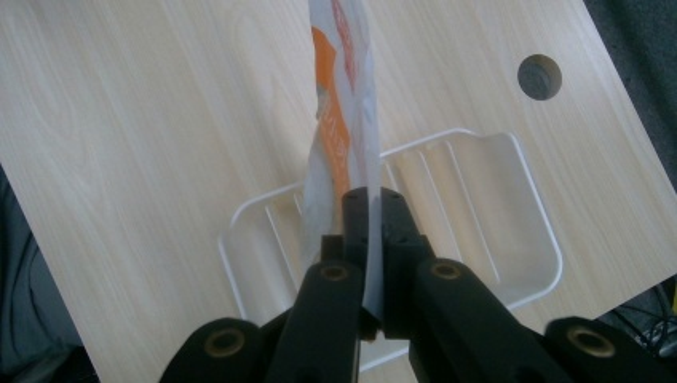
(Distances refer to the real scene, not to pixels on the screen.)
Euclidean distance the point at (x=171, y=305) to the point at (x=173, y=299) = 0.6 centimeters
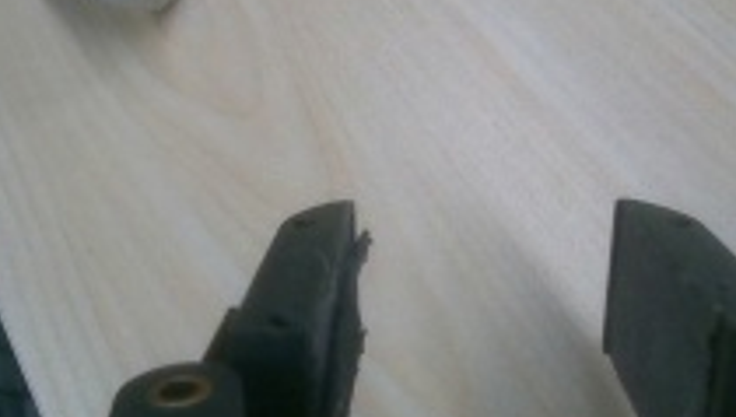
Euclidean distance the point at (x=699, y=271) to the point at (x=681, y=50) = 8.0 centimeters
